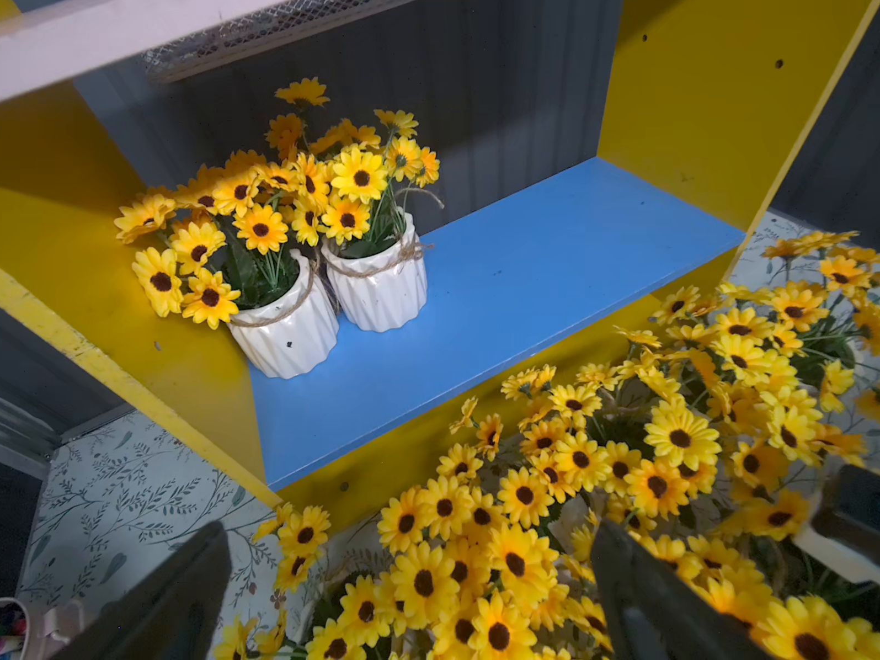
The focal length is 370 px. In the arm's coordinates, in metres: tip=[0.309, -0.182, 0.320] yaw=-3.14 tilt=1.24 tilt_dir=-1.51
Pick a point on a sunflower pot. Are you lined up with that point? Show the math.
Sunflower pot: pixel (284, 346)
Where the gripper would land if lowered straight down: (452, 624)
Offset right in the picture ~ -0.126 m
Offset up in the picture ~ 0.181 m
Picture right, in the arm's axes = (cos(yaw), sin(yaw)) = (cos(-3.14), sin(-3.14)) = (-1.000, -0.002)
Picture up, in the arm's axes = (-sin(yaw), cos(yaw)) = (0.002, -1.000)
Move = offset right * picture right + offset up * picture up = -0.126 * (-1.000, -0.002) + 0.181 * (0.002, -1.000) = (0.126, -0.181) m
New position = tip + move = (0.309, -0.182) + (0.126, -0.181) = (0.435, -0.363) m
Distance to move = sqrt(0.126**2 + (-0.181)**2) = 0.221 m
Lined up (within 0.02 m)? 0.221 >= 0.02, so no
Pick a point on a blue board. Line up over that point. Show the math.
Blue board: pixel (564, 251)
Where the gripper would land if lowered straight down: (452, 624)
Offset right in the picture ~ 0.139 m
Offset up in the picture ~ 0.288 m
Picture right, in the arm's axes = (cos(yaw), sin(yaw)) = (cos(-3.14), sin(-3.14)) = (-1.000, -0.002)
Picture up, in the arm's axes = (-sin(yaw), cos(yaw)) = (0.002, -1.000)
Move = offset right * picture right + offset up * picture up = 0.139 * (-1.000, -0.002) + 0.288 * (0.002, -1.000) = (-0.138, -0.288) m
New position = tip + move = (0.309, -0.182) + (-0.138, -0.288) = (0.171, -0.470) m
Distance to move = sqrt((-0.138)**2 + (-0.288)**2) = 0.319 m
Lined up before the move (within 0.02 m)? 0.319 >= 0.02, so no
